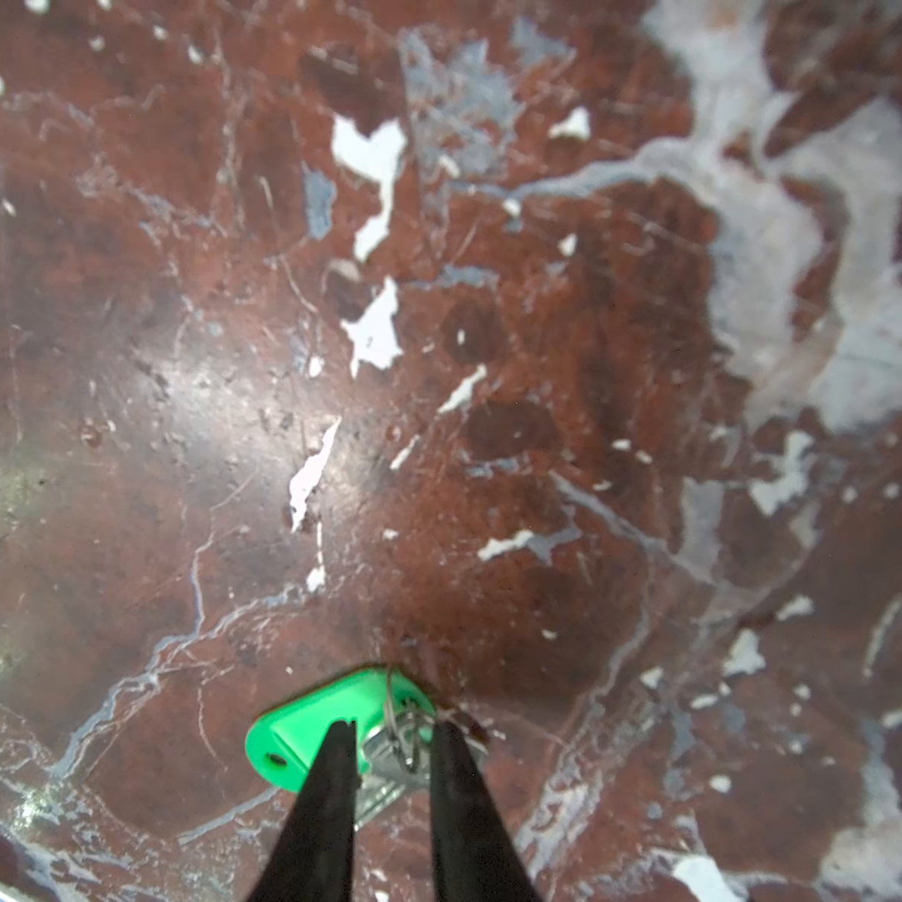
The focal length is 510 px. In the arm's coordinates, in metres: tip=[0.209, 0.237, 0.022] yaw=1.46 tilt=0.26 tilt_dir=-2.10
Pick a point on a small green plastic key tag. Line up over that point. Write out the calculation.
Small green plastic key tag: at (286, 734)
Going straight down, the gripper lands at: (394, 694)
Offset right in the image ≈ -0.025 m
Offset up in the image ≈ -0.017 m
Image right, in the arm's axes = (cos(yaw), sin(yaw)) = (cos(1.46), sin(1.46)) = (0.111, 0.994)
Image up, in the arm's axes = (-sin(yaw), cos(yaw)) = (-0.994, 0.111)
Move = offset right × image right + offset up × image up = -0.025 × (0.111, 0.994) + (-0.017) × (-0.994, 0.111) = (0.014, -0.027) m
New position = tip + move = (0.209, 0.237) + (0.014, -0.027) = (0.223, 0.210) m
Distance to move = √(0.014² + (-0.027)²) = 0.030 m
Lined up before moving (within 0.02 m)? 0.030 ≥ 0.02, so no
